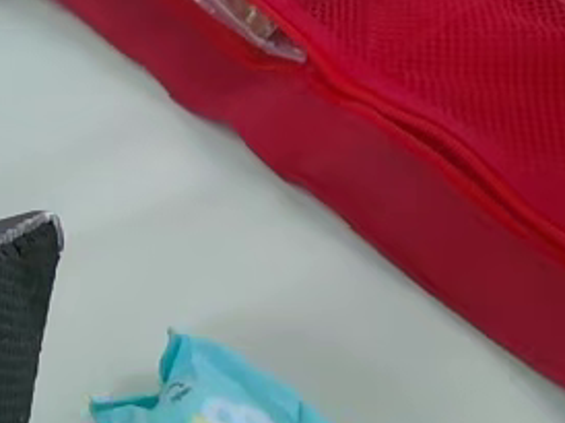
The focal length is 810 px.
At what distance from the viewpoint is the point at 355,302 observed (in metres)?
0.252

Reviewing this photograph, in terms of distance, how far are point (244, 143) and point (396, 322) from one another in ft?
0.311

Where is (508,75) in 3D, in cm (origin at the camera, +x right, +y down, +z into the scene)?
(8.9, -5.4, 32.1)

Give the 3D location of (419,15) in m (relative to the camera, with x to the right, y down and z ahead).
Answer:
(0.059, -0.085, 0.348)

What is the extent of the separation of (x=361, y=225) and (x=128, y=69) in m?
0.127

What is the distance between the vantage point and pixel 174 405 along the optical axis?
8.19 inches

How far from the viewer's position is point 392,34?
0.339 metres

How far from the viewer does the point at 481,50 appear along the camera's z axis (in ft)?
1.089

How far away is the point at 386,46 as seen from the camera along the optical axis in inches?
13.05

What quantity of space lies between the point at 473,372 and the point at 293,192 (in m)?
0.089

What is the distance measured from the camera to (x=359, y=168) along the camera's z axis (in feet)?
0.938

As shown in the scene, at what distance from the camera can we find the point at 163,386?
0.220 m

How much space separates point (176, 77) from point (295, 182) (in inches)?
2.99

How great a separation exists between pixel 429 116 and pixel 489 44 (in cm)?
5.9

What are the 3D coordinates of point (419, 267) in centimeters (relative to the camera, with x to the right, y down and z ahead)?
(4.4, 1.8, 25.9)

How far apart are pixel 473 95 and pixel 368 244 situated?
0.085 m

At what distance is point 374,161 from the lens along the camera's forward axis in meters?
0.288

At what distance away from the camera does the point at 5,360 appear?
0.081m
